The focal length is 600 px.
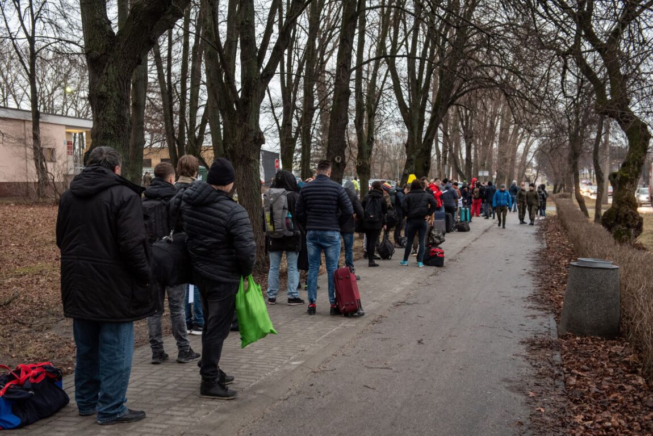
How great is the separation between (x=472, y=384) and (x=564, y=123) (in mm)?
12394

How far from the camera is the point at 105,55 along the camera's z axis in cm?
738

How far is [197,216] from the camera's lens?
4953mm

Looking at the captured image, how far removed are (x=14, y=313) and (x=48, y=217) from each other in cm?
1408

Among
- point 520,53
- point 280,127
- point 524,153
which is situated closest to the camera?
point 520,53

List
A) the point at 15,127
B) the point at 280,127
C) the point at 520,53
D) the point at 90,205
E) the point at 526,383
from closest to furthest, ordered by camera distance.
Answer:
1. the point at 90,205
2. the point at 526,383
3. the point at 520,53
4. the point at 280,127
5. the point at 15,127

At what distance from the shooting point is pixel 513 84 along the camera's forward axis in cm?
1543

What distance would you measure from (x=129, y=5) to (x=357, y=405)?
13.9 m

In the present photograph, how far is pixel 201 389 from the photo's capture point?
4988 mm

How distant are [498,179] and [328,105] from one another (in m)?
36.9

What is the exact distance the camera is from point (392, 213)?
582 inches

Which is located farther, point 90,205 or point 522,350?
point 522,350

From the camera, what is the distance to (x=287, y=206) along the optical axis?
356 inches

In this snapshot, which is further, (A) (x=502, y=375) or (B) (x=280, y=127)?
(B) (x=280, y=127)

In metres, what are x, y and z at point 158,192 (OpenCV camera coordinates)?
(-1.70, -0.26, 6.07)

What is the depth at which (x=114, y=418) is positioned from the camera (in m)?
4.40

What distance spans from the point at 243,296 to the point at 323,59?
20.6 m

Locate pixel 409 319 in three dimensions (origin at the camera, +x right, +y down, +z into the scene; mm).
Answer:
(1131, 1388, 8211)

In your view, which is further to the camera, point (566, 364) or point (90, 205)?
point (566, 364)

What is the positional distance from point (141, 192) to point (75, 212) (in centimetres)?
49

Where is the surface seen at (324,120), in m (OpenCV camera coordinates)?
(-0.09, -4.49, 27.62)

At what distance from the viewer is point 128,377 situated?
450 centimetres

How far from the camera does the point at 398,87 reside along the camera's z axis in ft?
77.8
